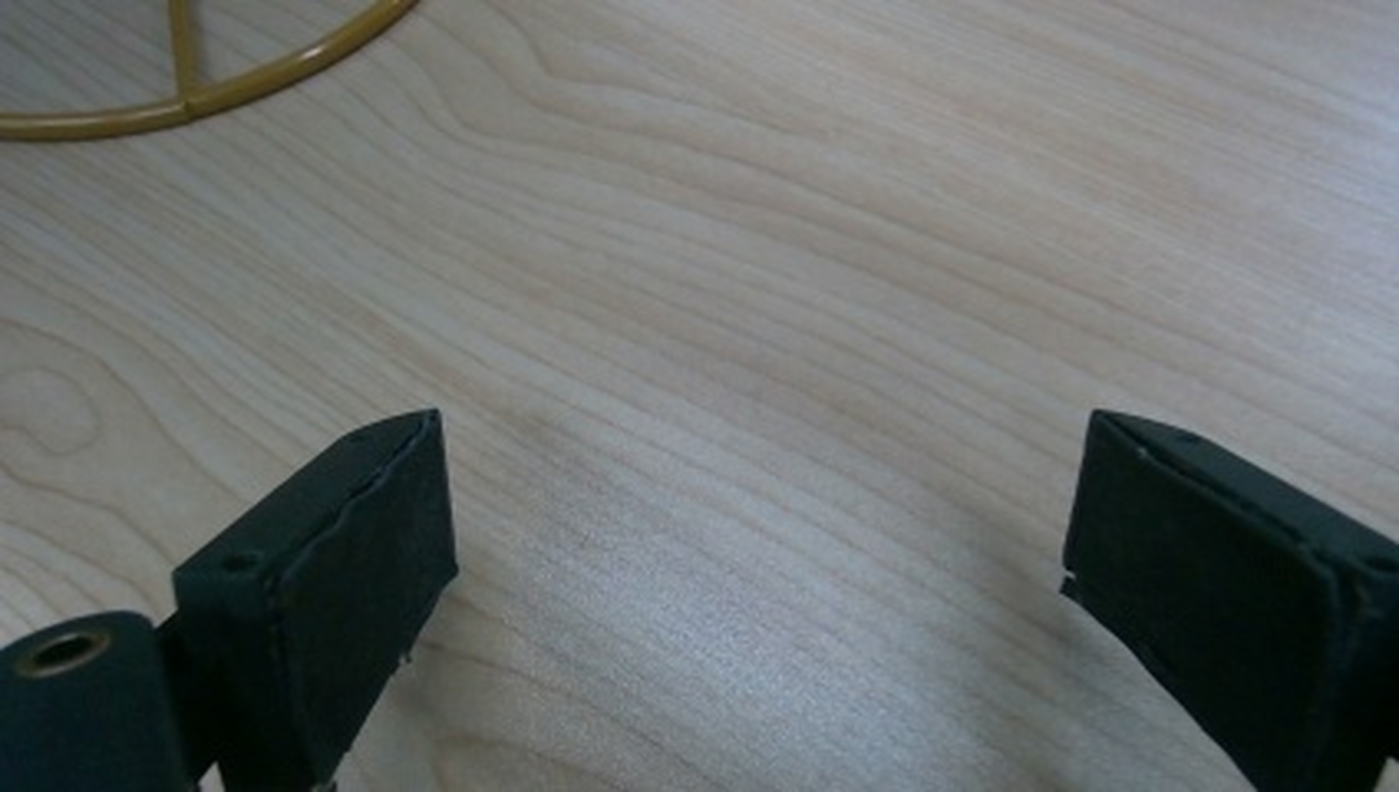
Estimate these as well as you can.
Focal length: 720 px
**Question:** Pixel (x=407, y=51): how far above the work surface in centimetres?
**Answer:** Approx. 0.0 cm

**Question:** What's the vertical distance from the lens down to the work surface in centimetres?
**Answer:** Approx. 10.6 cm

